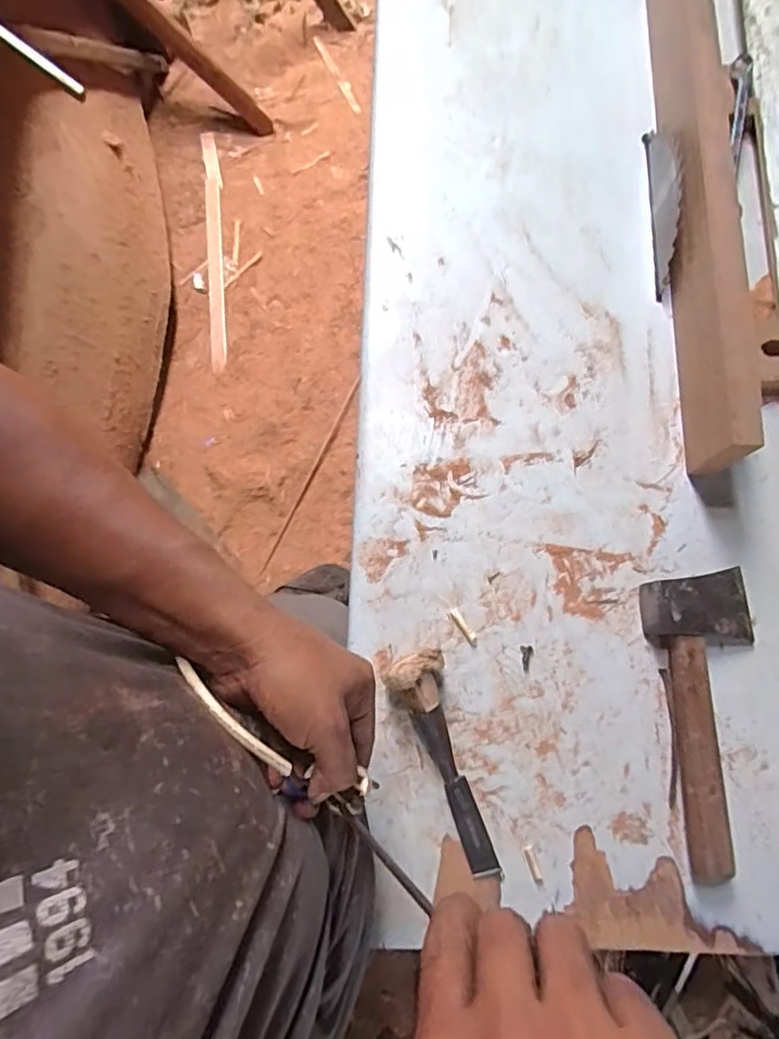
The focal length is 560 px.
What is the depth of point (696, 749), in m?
0.517
